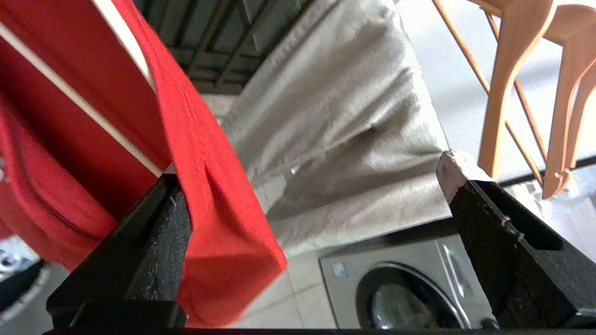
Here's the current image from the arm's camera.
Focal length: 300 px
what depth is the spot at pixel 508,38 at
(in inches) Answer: 11.1 in
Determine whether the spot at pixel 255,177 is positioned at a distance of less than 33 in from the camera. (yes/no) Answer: Yes
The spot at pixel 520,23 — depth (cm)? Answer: 27.4 cm
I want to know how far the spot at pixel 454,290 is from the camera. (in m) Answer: 0.945 m
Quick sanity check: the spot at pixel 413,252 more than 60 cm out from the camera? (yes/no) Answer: Yes
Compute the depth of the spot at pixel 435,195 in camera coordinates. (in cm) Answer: 34.9 cm
